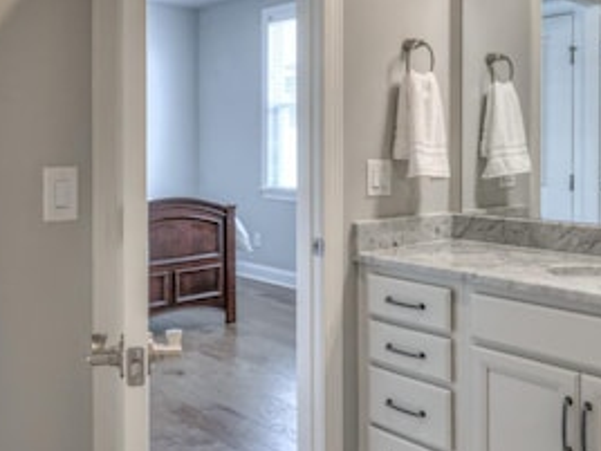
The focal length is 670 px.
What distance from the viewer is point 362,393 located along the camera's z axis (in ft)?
7.75

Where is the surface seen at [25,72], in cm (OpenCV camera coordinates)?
(-64, -36, 149)

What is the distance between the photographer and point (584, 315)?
1765 millimetres

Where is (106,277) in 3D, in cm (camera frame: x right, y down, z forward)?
(-36, 9, 122)

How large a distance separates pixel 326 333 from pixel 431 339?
0.34 m

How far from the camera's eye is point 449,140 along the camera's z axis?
2.61m

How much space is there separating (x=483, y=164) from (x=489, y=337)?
856mm

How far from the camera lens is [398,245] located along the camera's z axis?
95.7 inches

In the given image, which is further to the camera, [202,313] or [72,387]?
[202,313]

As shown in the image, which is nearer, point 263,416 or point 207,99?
point 263,416

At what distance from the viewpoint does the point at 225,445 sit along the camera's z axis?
289 cm

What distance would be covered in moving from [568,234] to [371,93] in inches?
32.8

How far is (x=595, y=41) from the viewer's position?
230 cm

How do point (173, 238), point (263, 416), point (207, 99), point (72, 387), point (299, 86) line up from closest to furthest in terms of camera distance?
point (72, 387), point (299, 86), point (263, 416), point (173, 238), point (207, 99)

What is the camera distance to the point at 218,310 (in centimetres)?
497

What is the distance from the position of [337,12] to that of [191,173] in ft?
16.1

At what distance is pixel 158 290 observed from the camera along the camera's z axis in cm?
433

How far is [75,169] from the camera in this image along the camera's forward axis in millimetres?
1606

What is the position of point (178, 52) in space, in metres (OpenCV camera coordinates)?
(-1.27, -1.79, 6.67)

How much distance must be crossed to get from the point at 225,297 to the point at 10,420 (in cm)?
314

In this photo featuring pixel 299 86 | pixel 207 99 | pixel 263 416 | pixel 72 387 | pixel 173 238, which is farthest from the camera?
pixel 207 99

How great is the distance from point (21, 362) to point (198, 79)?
5.59 metres
